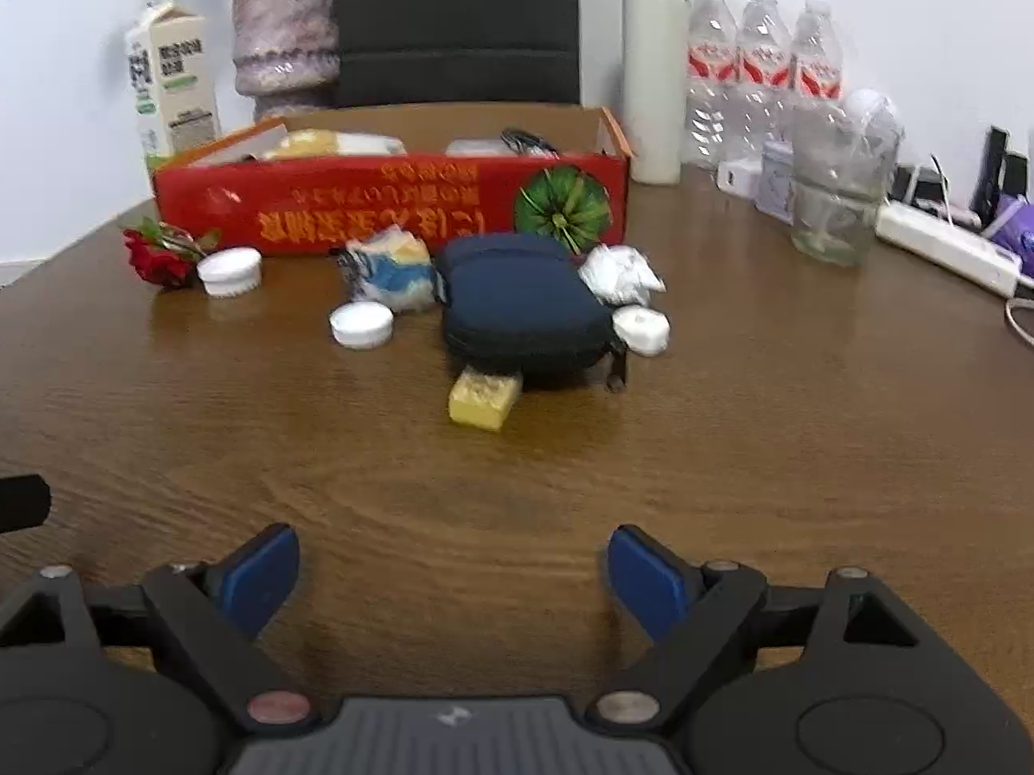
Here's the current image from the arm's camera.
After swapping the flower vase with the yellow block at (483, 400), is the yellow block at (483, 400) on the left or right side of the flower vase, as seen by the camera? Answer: left
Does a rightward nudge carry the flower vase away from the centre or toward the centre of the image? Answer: toward the centre
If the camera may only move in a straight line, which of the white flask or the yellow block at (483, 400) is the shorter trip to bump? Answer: the yellow block
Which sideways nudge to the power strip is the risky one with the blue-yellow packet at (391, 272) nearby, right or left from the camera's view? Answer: left
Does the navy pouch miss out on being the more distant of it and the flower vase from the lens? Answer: yes
